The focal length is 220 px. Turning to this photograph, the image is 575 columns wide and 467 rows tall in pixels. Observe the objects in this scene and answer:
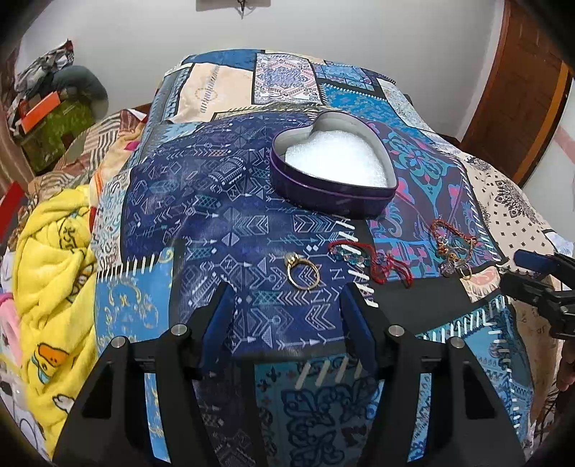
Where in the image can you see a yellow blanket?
[54,269]

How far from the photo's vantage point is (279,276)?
0.130 meters

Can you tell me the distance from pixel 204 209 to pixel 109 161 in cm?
34.2

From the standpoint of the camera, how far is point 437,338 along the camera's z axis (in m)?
0.110

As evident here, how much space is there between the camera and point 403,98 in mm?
567

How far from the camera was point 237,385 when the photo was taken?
0.091 meters

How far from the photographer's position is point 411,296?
0.422ft

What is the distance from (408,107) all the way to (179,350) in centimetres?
77.5

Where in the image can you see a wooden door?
[521,90]

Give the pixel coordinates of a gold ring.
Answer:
(304, 275)

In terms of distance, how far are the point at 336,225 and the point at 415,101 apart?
182.9cm

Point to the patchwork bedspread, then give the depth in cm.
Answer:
(216,216), 15.3 cm

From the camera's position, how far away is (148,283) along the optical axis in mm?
123

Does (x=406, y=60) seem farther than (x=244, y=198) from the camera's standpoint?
Yes

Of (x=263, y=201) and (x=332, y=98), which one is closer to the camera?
(x=263, y=201)

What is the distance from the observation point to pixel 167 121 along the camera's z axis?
0.293 meters

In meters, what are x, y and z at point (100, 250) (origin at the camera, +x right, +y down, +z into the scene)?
(-0.197, 0.020, 0.168)

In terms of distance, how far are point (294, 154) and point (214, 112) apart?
1.009 ft

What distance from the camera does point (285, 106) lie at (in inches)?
12.16

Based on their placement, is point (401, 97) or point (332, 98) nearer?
point (332, 98)

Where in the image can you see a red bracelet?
(374, 264)

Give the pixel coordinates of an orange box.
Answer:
[40,108]

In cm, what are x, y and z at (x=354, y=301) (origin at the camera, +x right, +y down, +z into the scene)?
(3.0, 3.2, 9.3)
